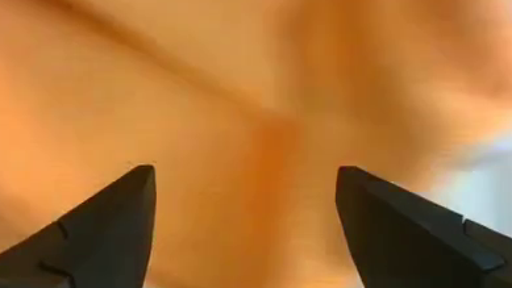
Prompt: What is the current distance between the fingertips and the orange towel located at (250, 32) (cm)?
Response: 7.5 cm

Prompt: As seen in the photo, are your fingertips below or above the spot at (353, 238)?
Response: above

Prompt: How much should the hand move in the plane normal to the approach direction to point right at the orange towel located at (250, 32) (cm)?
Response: 0.2 cm to the right; 2.6 cm up

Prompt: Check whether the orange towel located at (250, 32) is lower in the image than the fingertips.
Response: no

